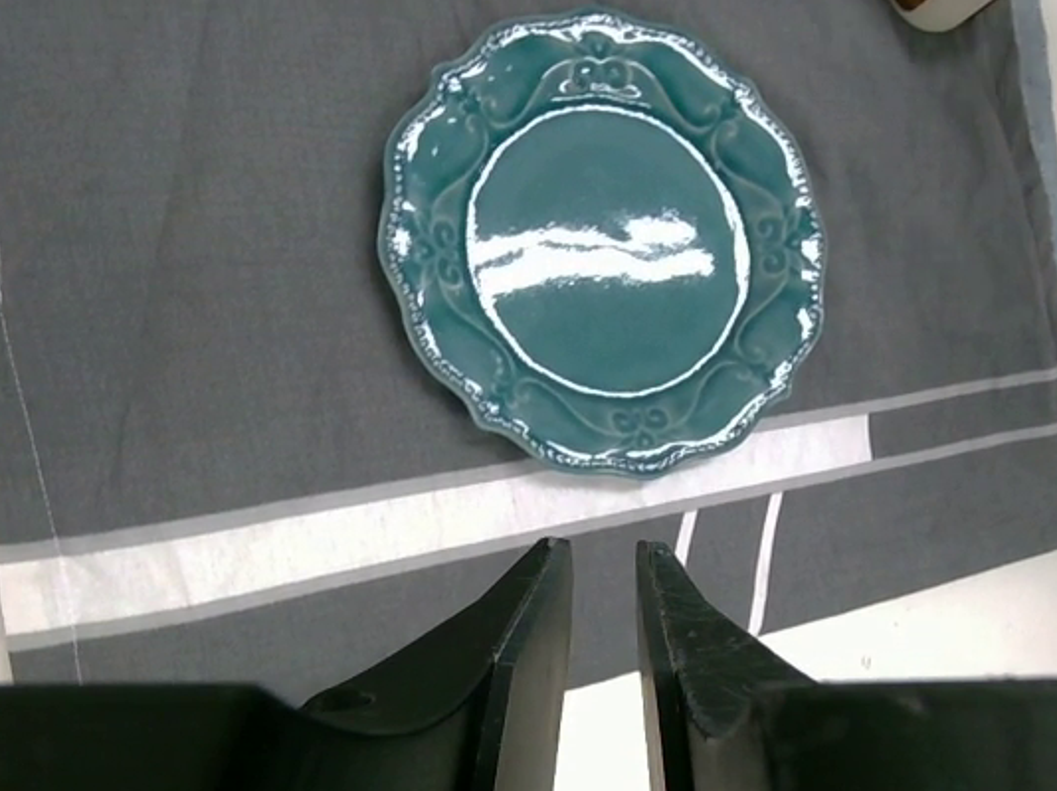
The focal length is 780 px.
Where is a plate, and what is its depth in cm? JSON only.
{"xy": [604, 246], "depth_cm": 35.2}
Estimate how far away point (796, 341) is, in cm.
37.2
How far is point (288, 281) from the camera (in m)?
0.306
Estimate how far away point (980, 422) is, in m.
0.428
